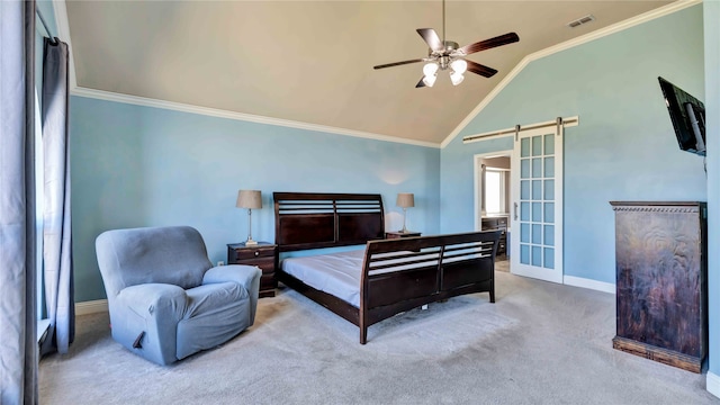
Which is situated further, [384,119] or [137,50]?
[384,119]

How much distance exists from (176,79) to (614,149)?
5603 millimetres

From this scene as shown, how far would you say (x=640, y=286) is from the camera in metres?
2.74

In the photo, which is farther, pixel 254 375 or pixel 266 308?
pixel 266 308

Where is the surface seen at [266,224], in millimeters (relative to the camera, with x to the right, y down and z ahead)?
(-1369, 320, 4898)

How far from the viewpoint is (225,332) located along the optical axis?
286cm

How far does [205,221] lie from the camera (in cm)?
445

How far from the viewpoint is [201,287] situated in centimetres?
303

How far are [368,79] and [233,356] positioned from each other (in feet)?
12.4

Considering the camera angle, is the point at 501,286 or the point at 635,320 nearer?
the point at 635,320

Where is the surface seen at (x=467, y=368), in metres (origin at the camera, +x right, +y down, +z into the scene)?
(0.80, 1.24, 2.50)

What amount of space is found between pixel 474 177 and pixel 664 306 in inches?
152

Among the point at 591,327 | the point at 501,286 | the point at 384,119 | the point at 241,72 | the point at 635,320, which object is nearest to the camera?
the point at 635,320

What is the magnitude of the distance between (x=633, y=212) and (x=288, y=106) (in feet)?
13.5

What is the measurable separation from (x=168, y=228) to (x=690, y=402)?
430 centimetres

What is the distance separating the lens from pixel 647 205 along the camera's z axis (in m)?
2.69

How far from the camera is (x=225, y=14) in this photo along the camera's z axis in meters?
3.39

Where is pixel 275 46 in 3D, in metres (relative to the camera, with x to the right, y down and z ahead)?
(-0.98, -1.79, 3.87)

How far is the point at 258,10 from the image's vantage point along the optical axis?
342cm

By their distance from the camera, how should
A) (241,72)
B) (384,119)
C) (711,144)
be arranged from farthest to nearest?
(384,119) → (241,72) → (711,144)

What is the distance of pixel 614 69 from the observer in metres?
4.48

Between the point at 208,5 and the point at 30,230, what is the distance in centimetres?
271

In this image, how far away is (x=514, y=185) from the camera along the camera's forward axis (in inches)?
221
